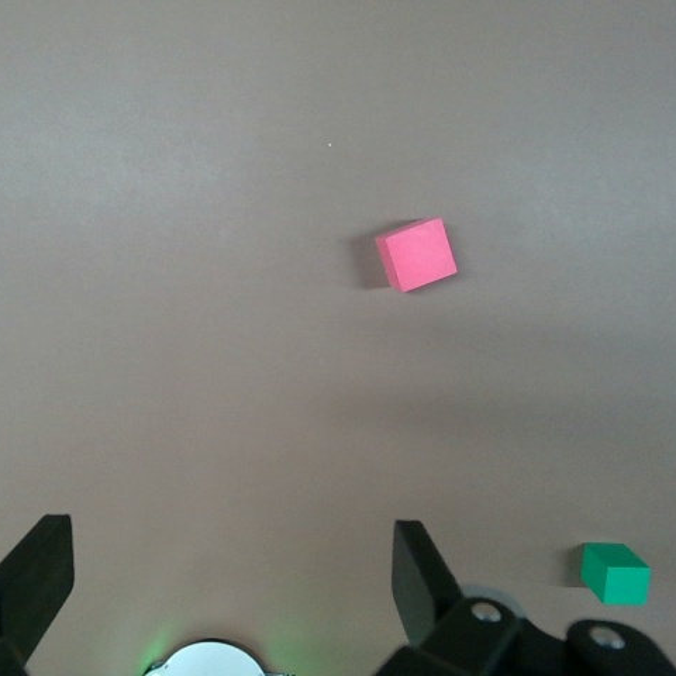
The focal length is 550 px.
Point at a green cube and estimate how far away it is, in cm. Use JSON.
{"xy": [613, 572], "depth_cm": 62.9}
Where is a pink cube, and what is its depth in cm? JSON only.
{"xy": [418, 252], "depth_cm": 55.4}
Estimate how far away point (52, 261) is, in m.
0.625
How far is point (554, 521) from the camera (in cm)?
67.2
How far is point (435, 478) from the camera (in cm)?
66.4
